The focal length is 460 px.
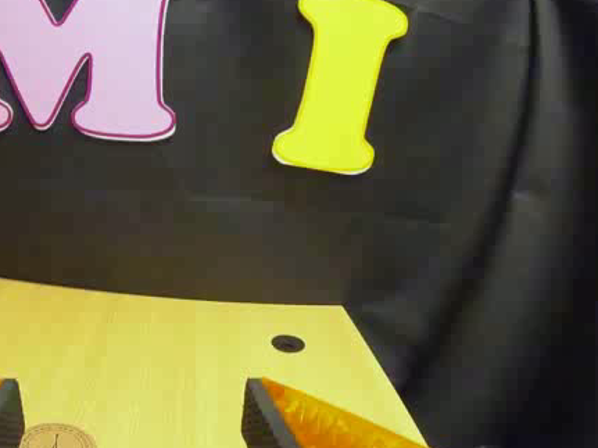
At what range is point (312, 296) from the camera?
0.795 meters

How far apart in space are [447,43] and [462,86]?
0.080 m

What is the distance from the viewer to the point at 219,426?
440 millimetres

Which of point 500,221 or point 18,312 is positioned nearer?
point 18,312

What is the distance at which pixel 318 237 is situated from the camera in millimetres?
739

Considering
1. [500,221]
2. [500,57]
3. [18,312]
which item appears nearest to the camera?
[18,312]

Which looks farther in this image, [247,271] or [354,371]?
[247,271]

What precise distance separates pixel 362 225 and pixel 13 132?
575 mm

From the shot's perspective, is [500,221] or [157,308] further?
[500,221]

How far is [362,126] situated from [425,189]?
0.166 metres

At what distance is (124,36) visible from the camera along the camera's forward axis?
524mm

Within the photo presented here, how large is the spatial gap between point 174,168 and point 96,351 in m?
0.318

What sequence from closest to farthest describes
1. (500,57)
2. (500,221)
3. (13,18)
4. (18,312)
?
1. (13,18)
2. (18,312)
3. (500,57)
4. (500,221)

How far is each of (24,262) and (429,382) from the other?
30.47 inches

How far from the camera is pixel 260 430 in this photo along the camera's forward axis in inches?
5.06

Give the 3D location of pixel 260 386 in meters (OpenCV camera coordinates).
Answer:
(-0.009, 0.063, 0.145)

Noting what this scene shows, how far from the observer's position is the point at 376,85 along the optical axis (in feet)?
2.095

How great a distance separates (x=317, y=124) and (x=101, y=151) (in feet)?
1.051

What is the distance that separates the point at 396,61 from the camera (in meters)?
0.629

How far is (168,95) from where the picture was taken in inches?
22.84

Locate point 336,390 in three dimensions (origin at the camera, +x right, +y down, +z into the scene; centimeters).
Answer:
(6.2, 23.3, 53.3)

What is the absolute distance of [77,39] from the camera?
0.506 metres

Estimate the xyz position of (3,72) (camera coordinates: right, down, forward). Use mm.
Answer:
(-403, -247, 495)
